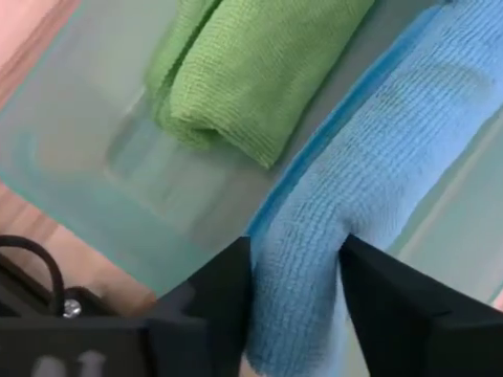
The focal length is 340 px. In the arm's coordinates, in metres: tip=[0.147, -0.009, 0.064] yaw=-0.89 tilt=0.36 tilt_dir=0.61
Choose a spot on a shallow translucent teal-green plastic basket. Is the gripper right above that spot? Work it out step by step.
Shallow translucent teal-green plastic basket: at (70, 157)
Going straight down, the gripper lands at: (293, 251)
Error right in the picture ≈ -0.109 m
Error up in the picture ≈ 0.040 m
Picture right, in the arm's axes = (cos(yaw), sin(yaw)) = (cos(-0.89), sin(-0.89)) = (0.629, -0.777)
Picture up, in the arm's axes = (-sin(yaw), cos(yaw)) = (0.777, 0.629)
Move = error right × picture right + error up × picture up = -0.109 × (0.629, -0.777) + 0.040 × (0.777, 0.629) = (-0.037, 0.110) m
New position = tip + move = (0.147, -0.009) + (-0.037, 0.110) = (0.110, 0.101) m
Length of the move = √((-0.037)² + 0.110²) = 0.116 m
Lined up (within 0.02 m)? 0.116 ≥ 0.02, so no
